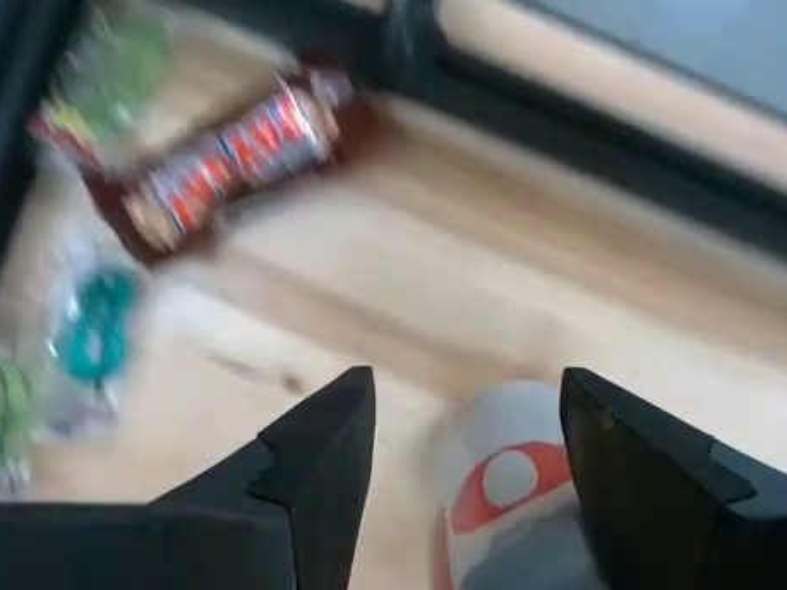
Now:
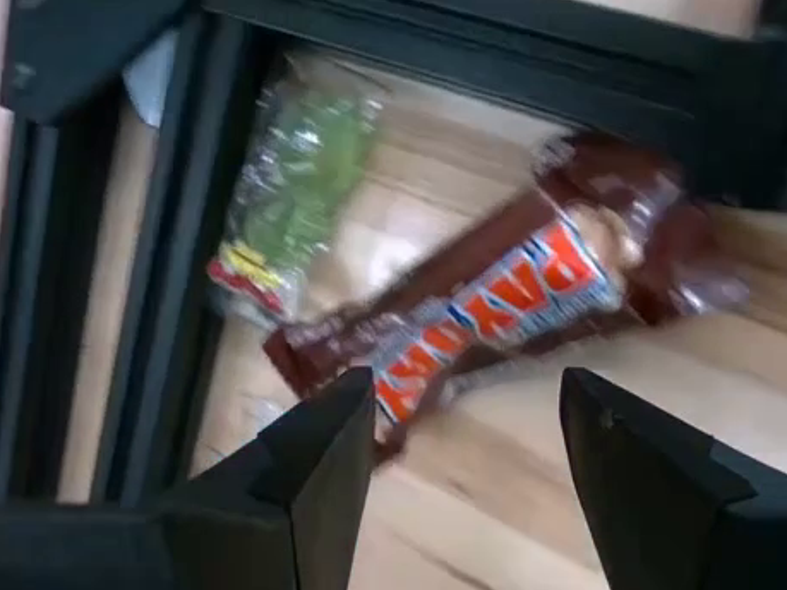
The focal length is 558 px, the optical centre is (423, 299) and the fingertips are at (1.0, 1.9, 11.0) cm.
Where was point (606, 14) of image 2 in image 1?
out of view
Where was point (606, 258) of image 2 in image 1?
[317, 125]
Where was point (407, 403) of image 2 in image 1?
[191, 218]
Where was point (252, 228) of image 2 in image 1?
[72, 98]
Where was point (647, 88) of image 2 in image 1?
[332, 30]
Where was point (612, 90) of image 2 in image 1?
[314, 28]
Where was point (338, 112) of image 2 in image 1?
[144, 28]
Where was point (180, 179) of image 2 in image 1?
[9, 51]
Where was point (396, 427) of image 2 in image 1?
[184, 238]
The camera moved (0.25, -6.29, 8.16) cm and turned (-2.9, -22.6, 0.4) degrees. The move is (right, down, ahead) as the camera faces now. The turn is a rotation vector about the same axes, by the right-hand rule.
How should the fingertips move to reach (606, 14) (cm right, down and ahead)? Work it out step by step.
In image 1: out of view, so can't triangulate
Depth by eye ≈ 9.8 cm
Right of the camera = (x − centre x) × depth / focal length = (606 − 423) × 9.8 / 558 = 3.2 cm
Down from the camera = (y − centre y) × depth / focal length = (14 − 299) × 9.8 / 558 = -5.0 cm
From the fingertips = (right, down, depth) − fingertips = (3.2, -5.0, 9.8) − (1.0, 1.9, 11.0) = (2.2, -6.9, -1.2) cm
Between the fingers? no
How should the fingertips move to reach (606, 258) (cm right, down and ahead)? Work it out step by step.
In image 1: (317, 125)
Lens distortion: small
Corrected for the turn = (317, 125) rotated by (2.9, 22.6, -0.4) degrees = (539, 93)
Disparity in y = 93 − 258 = -165 px
Pixels from centre = 93 − 299 = -206 px
Depth = (focal length × move down − pixels from centre × move ahead) / disparity = (558 × (-6.29) − (-206) × 8.16) / (-165) = (-3509.82 − (-1680.96)) / (-165) = -1828.86 / (-165) = 11.1 cm
Right of the camera = (x − centre x) × depth / focal length = (606 − 423) × 11.1 / 558 = 3.6 cm
Down from the camera = (y − centre y) × depth / focal length = (258 − 299) × 11.1 / 558 = -0.8 cm
From the fingertips = (right, down, depth) − fingertips = (3.6, -0.8, 11.1) − (1.0, 1.9, 11.0) = (2.6, -2.7, 0.1) cm
Between the fingers? no
